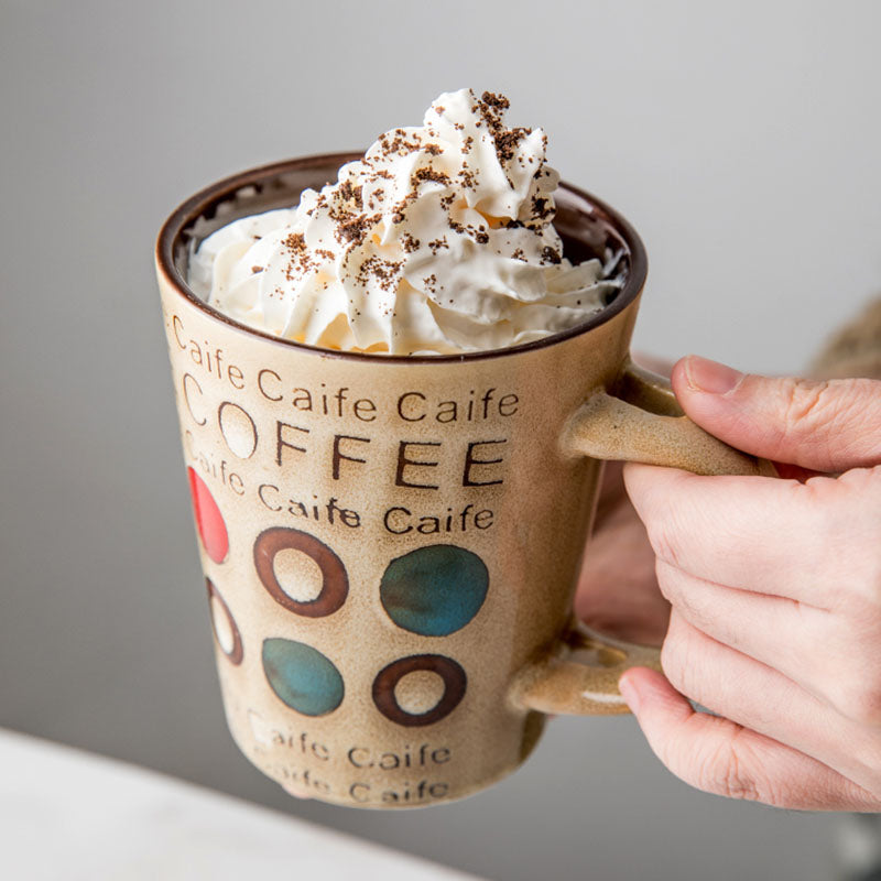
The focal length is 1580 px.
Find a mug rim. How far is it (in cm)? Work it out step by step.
Position in the image: (340, 159)
Edges: (159, 238), (641, 291)
Apparent size = √((641 − 159)² + (291 − 238)²) = 485 px
Actual size ≈ 9.6 cm
Distance = focal length × actual size / apparent size = 1580 × 9.6 / 485 = 31.3 cm
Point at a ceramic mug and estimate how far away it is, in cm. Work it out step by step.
Position in the image: (409, 520)
Edges: (343, 154), (413, 806)
Apparent size = √((413 − 343)² + (806 − 154)²) = 656 px
Actual size ≈ 12.5 cm
Distance = focal length × actual size / apparent size = 1580 × 12.5 / 656 = 30.1 cm
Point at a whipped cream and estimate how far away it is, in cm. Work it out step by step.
Position in the image: (413, 245)
Edges: (192, 284), (552, 218)
Apparent size = √((552 − 192)² + (284 − 218)²) = 366 px
Actual size ≈ 7.0 cm
Distance = focal length × actual size / apparent size = 1580 × 7.0 / 366 = 30.2 cm
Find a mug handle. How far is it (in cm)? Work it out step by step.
Position in the image: (645, 443)
Edges: (569, 710), (665, 380)
Apparent size = √((665 − 569)² + (710 − 380)²) = 344 px
Actual size ≈ 6.8 cm
Distance = focal length × actual size / apparent size = 1580 × 6.8 / 344 = 31.2 cm
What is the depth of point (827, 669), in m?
0.298
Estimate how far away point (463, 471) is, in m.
0.287
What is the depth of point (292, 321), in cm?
29.7
